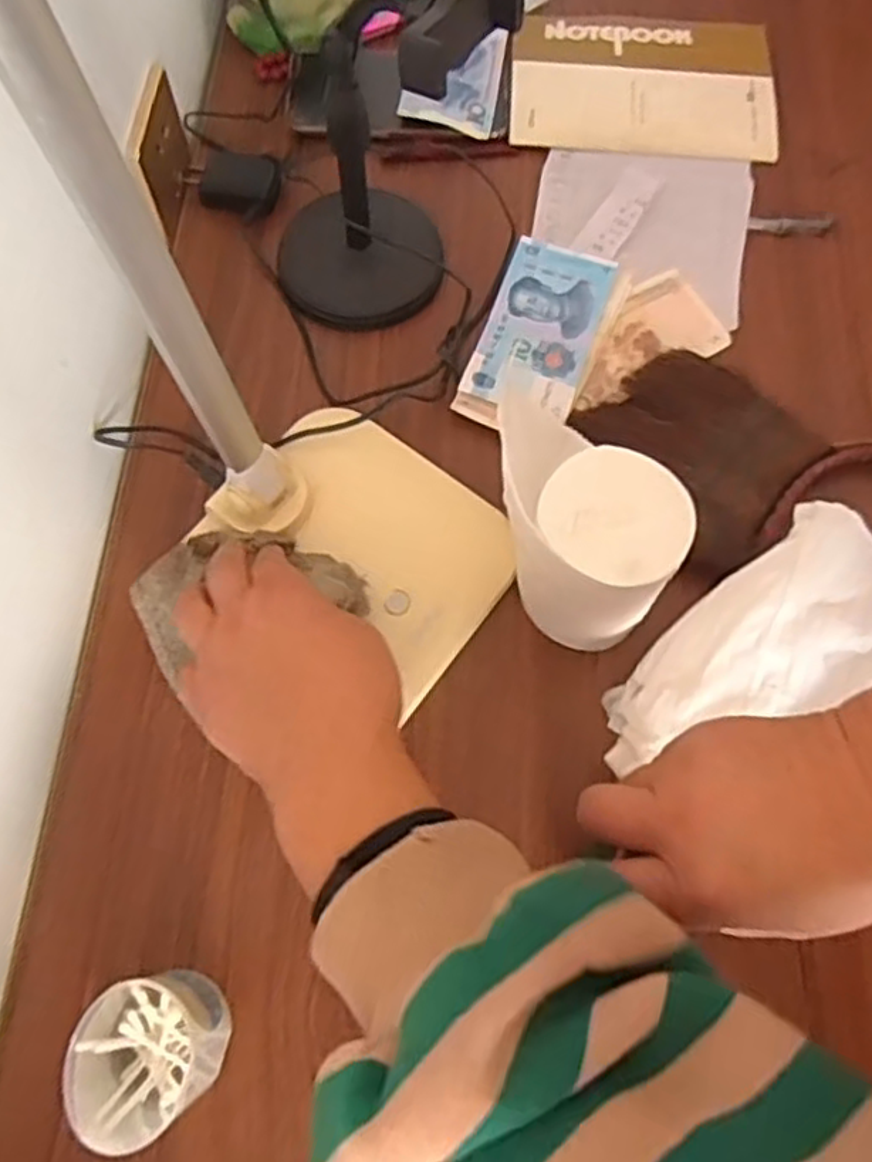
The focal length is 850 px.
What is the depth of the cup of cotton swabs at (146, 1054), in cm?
37.0
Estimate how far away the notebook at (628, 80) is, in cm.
66.1
